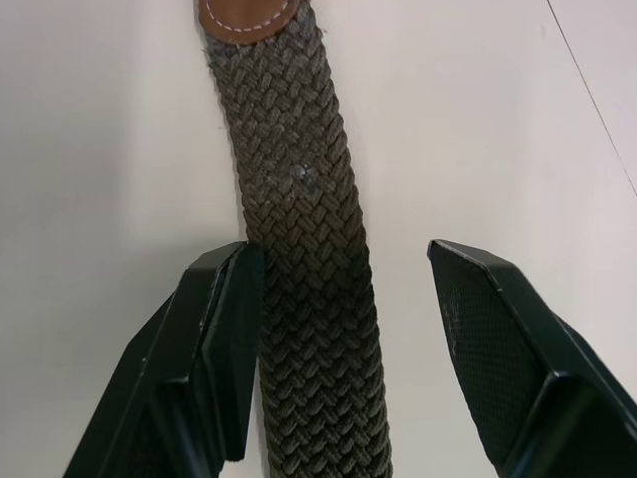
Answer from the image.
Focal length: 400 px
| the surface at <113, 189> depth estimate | 0.103 m |
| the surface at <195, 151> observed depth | 0.109 m |
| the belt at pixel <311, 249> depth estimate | 0.097 m |
